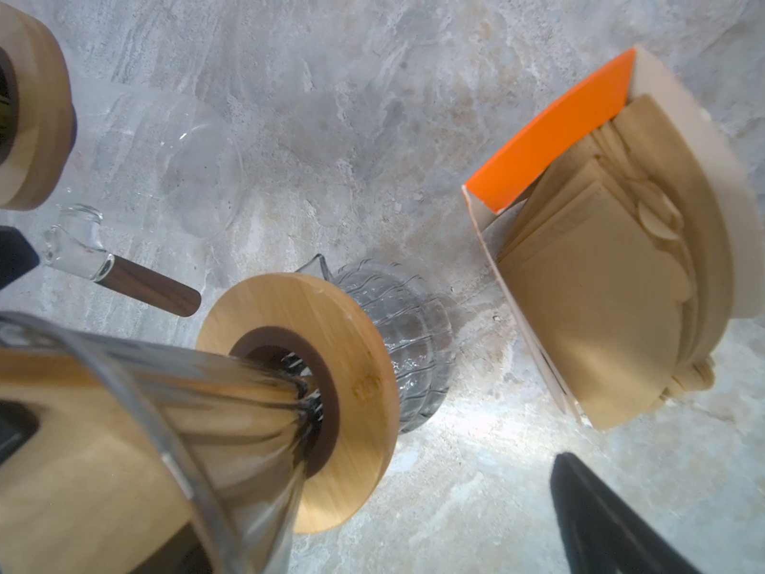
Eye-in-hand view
Left or right of the claw is the dark wooden handle?

Left.

Tell me the distance from the camera to the dark wooden handle.

21.7 centimeters.

Horizontal alignment with the orange box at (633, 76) requires moving which way, left or right?

Right.

